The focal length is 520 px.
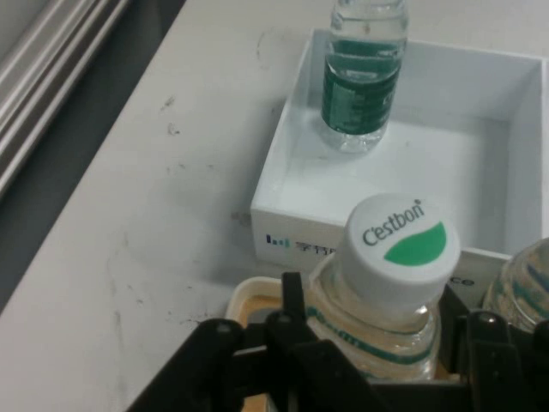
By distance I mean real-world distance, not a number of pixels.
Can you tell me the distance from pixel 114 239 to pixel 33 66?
0.981 ft

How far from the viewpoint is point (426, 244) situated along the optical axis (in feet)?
0.484

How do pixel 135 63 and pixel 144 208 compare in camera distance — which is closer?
pixel 144 208

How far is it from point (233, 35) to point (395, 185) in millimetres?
255

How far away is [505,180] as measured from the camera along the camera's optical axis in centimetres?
45.4

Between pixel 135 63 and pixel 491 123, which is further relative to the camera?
pixel 135 63

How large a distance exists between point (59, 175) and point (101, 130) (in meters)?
0.125

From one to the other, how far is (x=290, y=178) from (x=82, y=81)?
1.464 feet

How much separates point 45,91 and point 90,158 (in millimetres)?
215

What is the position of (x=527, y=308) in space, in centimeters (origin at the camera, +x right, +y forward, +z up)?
(12.2, 25.3, -5.0)

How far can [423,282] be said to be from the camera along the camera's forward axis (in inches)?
5.57

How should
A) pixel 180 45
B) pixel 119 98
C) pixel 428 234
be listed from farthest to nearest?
1. pixel 119 98
2. pixel 180 45
3. pixel 428 234

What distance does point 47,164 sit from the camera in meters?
0.711

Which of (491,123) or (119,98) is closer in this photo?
(491,123)

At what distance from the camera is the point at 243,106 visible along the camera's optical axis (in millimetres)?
515

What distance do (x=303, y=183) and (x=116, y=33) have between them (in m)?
0.533

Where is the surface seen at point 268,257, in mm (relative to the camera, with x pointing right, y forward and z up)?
(-6, 417, -42)

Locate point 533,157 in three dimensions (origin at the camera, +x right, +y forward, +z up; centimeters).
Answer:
(19.4, 39.4, 3.6)

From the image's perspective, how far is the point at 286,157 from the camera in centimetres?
45.0

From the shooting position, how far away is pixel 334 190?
0.458m

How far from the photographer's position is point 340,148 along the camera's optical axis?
47.1 cm

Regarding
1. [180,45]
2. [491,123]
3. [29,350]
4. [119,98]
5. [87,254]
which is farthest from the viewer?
[119,98]

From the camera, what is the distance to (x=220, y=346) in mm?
124
